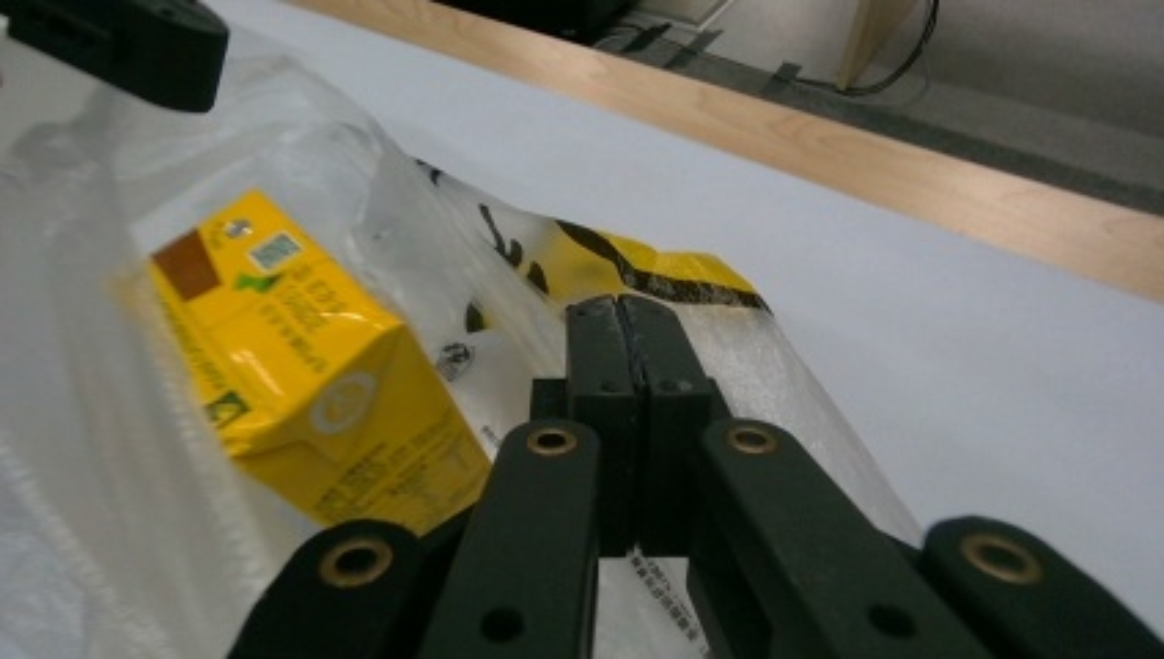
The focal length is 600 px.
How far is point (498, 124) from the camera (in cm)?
33.3
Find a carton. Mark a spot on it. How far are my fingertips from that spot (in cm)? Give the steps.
Where the fingertips would meet: pixel (628, 363), depth ≈ 11.2 cm
Carton: pixel (289, 372), depth ≈ 11.3 cm
Ahead = object depth - fingertip depth = 11.3 - 11.2 = 0.1 cm
Right of the fingertips ≈ -6.4 cm
Down from the fingertips ≈ 0.2 cm
Straight-line distance = sqrt(ahead^2 + right^2 + down^2) = sqrt(0.1^2 + (-6.4)^2 + 0.2^2) = 6.4 cm
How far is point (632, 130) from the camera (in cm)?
31.8
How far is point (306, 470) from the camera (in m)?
0.121
